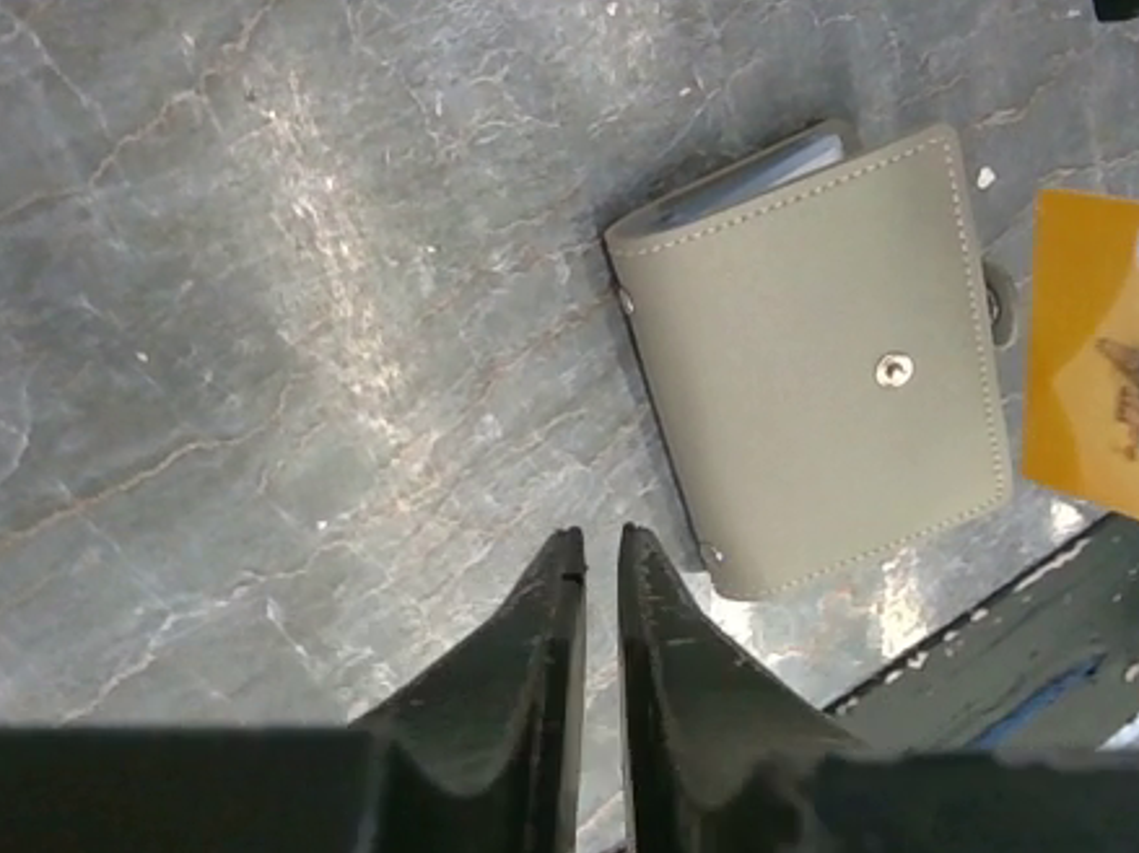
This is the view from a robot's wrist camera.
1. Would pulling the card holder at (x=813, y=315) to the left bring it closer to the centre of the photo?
Yes
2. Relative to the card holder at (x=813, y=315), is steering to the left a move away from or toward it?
Away from
